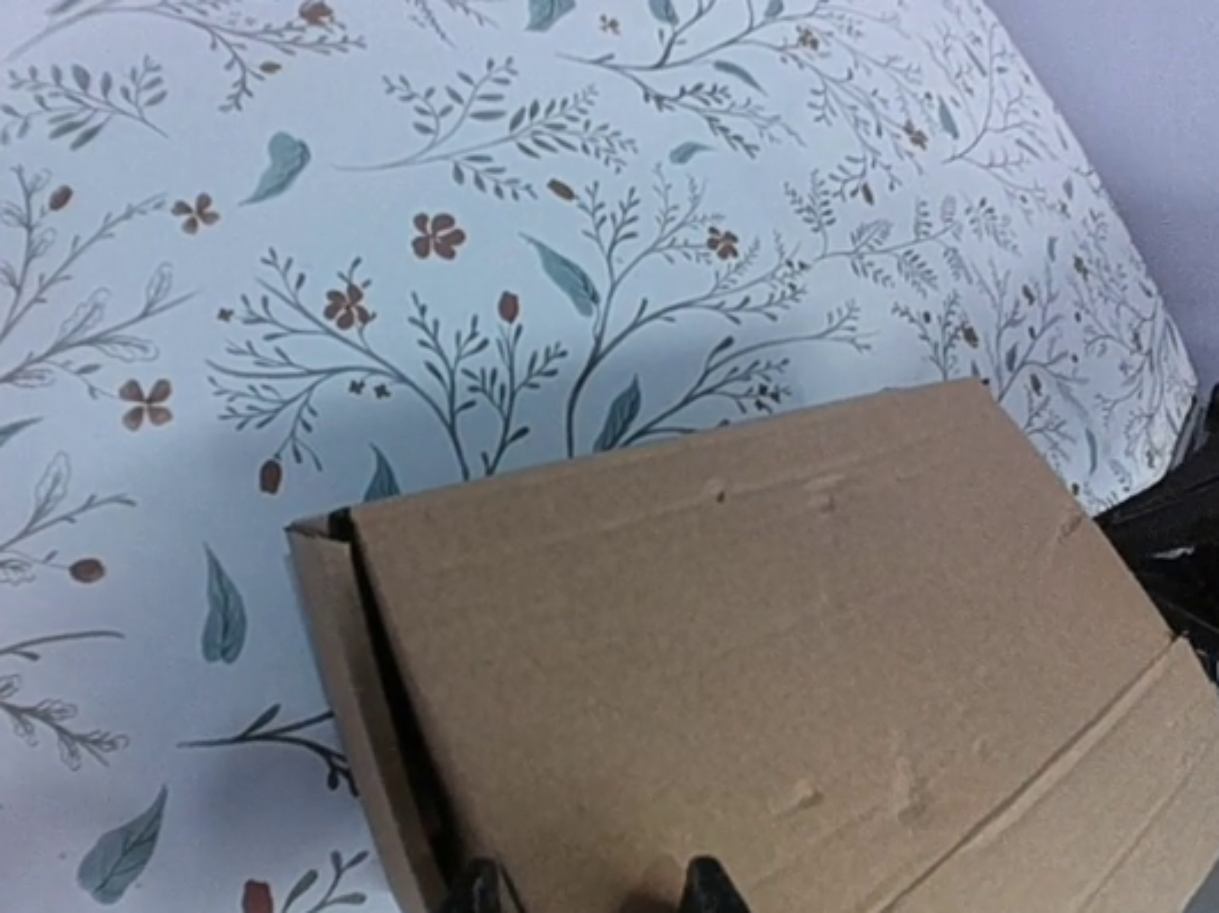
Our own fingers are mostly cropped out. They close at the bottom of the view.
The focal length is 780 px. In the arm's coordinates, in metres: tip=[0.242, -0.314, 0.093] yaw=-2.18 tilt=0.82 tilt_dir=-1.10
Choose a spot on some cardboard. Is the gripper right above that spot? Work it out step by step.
Cardboard: pixel (834, 650)
Spot straight below the gripper: (592, 895)
Offset right in the picture: about 0.051 m
Offset up in the picture: about 0.035 m
Picture right, in the arm's axes = (cos(yaw), sin(yaw)) = (cos(-2.18), sin(-2.18)) = (-0.572, -0.820)
Picture up, in the arm's axes = (-sin(yaw), cos(yaw)) = (0.820, -0.572)
Move = offset right * picture right + offset up * picture up = 0.051 * (-0.572, -0.820) + 0.035 * (0.820, -0.572) = (0.000, -0.062) m
Goal = tip + move = (0.242, -0.314) + (0.000, -0.062) = (0.242, -0.376) m
Distance to move = sqrt(0.000^2 + (-0.062)^2) = 0.062 m
Lined up (within 0.02 m)? 0.062 >= 0.02, so no
